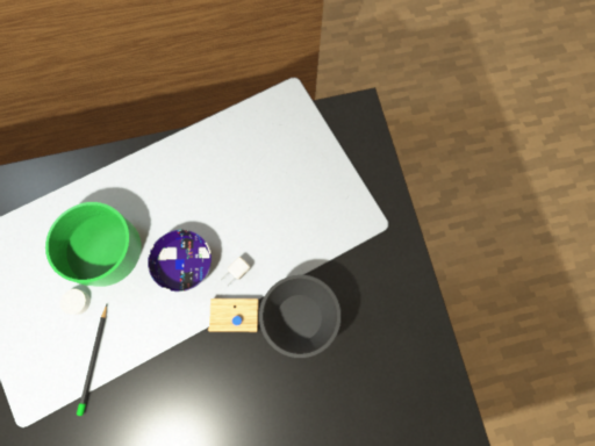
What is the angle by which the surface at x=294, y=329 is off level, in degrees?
0

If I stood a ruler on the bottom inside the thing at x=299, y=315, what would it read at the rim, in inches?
1.8

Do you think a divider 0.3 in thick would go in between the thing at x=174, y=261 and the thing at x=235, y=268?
yep

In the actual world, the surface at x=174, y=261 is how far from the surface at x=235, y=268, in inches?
3.6

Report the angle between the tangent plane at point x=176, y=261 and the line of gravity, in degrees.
90

